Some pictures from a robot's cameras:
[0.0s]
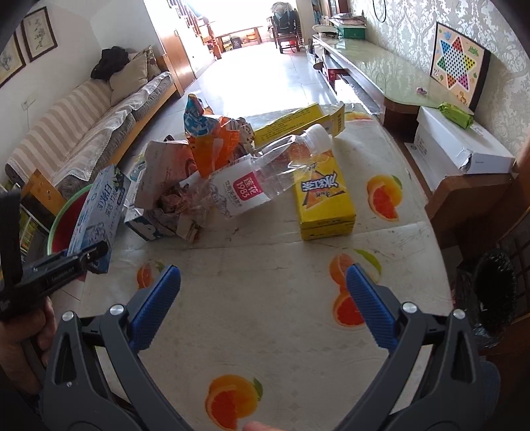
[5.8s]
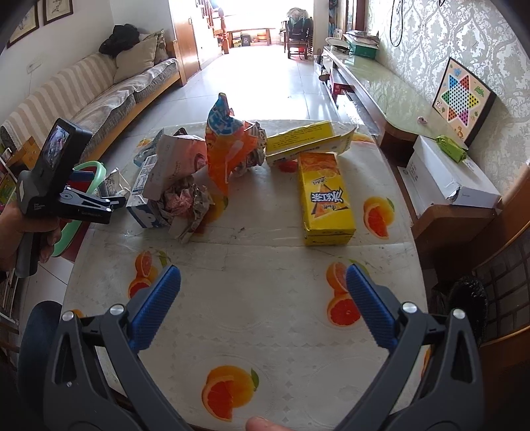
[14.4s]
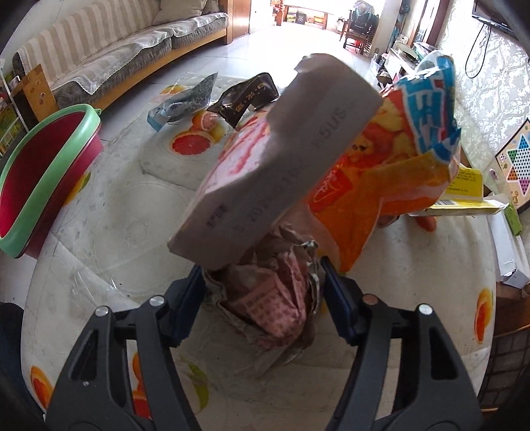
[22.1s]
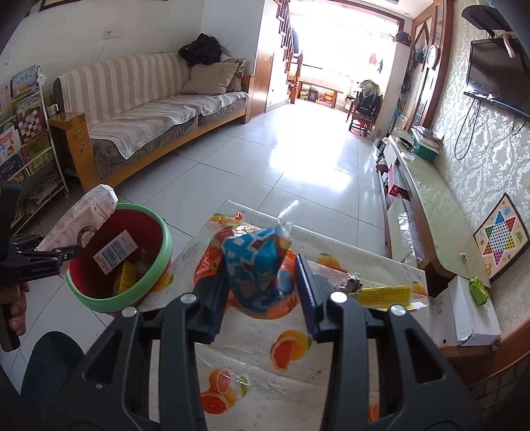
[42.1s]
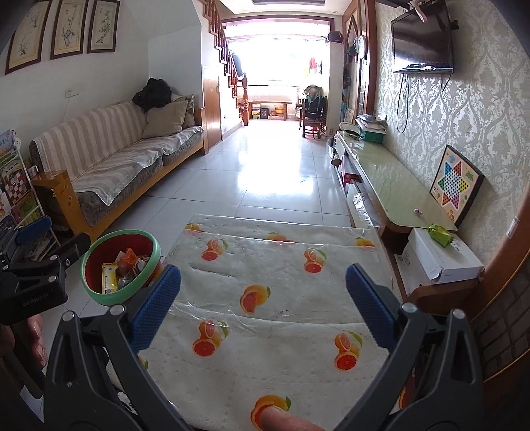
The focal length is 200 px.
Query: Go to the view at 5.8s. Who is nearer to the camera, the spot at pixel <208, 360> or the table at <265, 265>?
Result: The spot at pixel <208, 360>.
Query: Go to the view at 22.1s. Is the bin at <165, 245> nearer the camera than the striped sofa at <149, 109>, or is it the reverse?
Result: The bin.
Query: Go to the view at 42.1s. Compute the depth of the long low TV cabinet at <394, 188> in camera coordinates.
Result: 874 mm.
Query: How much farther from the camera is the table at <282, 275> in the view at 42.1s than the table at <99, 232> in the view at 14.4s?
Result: 305 mm.
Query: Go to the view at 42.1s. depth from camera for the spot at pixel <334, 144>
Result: 2231 mm.
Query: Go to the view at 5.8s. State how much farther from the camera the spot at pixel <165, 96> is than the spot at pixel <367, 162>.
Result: 1448 mm.
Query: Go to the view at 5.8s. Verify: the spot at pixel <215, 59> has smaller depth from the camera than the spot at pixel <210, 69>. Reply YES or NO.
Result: NO.
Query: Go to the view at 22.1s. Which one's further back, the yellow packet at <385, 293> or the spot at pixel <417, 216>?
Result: The spot at pixel <417, 216>.
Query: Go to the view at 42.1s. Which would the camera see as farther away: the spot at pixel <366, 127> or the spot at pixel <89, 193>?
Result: The spot at pixel <366, 127>.
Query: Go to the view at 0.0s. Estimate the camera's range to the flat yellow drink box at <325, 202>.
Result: 196 mm.
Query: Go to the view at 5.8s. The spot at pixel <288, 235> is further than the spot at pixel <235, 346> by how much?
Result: 77 mm.
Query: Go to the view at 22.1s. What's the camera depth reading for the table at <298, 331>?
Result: 273 mm.
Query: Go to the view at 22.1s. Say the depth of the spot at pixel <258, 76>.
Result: 2088 mm.
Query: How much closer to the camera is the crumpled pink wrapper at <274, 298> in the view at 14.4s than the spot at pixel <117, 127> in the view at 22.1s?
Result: 856 mm.
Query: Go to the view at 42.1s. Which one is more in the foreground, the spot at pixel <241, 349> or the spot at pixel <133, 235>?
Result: The spot at pixel <241, 349>.
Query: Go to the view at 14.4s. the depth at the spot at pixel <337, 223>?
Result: 122 mm.
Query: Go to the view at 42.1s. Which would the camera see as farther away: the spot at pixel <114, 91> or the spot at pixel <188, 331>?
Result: The spot at pixel <114, 91>.
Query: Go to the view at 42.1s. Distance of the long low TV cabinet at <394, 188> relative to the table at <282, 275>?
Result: 796 mm.
